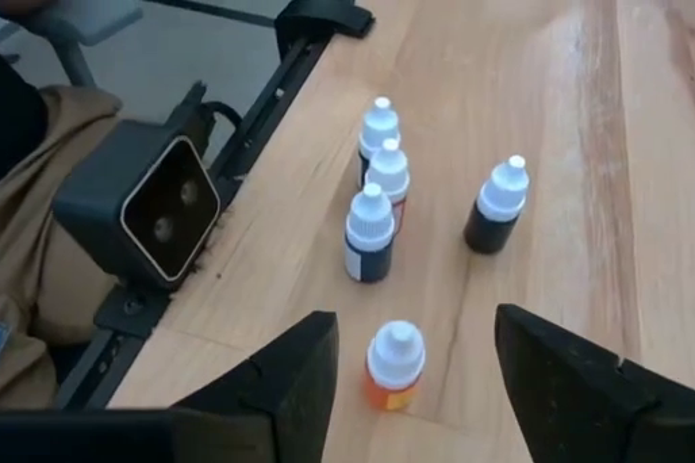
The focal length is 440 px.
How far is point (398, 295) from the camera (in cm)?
18.1
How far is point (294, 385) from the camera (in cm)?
6.7
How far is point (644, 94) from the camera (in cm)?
26.7
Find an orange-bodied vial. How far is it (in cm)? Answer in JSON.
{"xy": [396, 347], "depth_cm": 12.2}
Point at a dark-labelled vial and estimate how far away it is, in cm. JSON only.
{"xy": [496, 210], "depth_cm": 17.2}
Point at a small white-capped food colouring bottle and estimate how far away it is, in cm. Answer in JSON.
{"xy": [369, 224], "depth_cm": 15.4}
